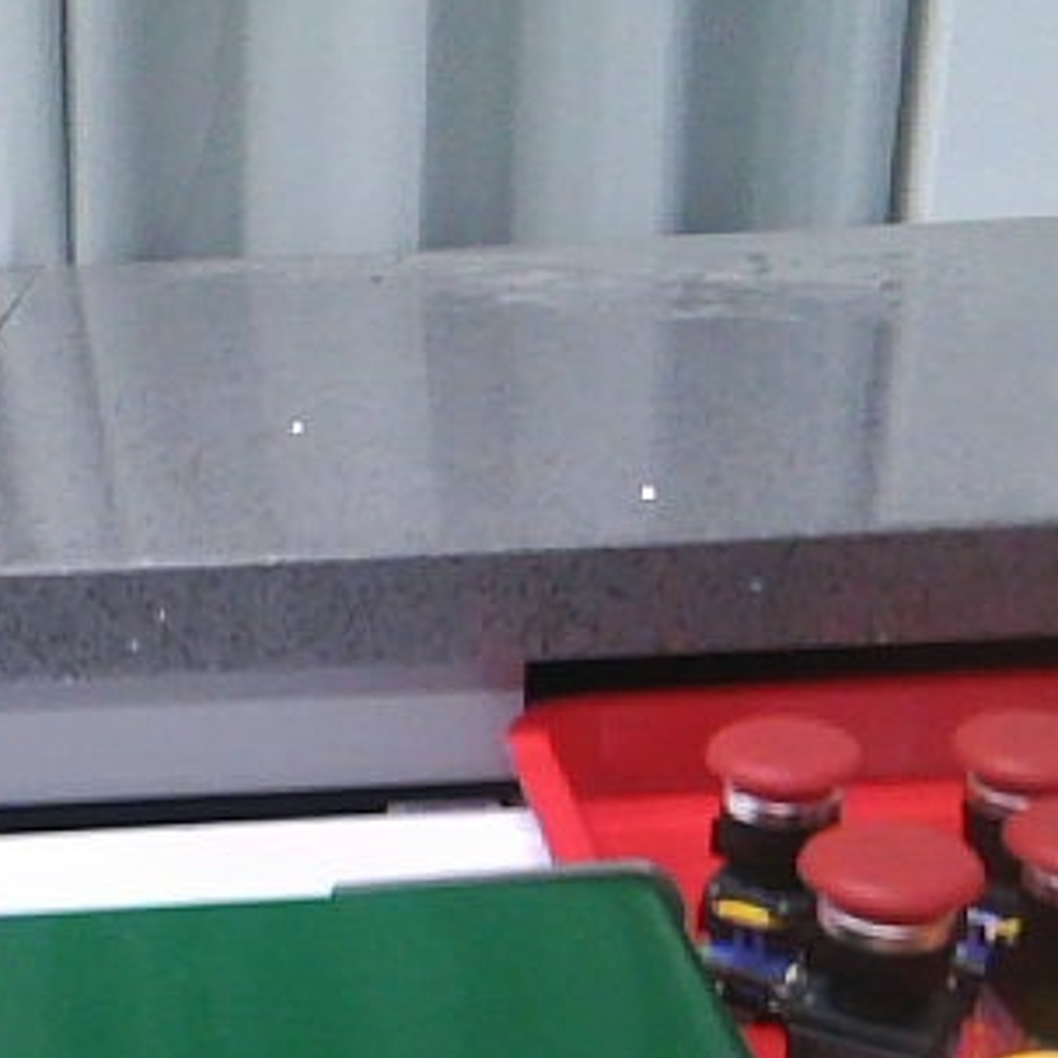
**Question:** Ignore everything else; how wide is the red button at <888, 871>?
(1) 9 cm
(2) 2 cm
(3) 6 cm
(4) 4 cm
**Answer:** (4)

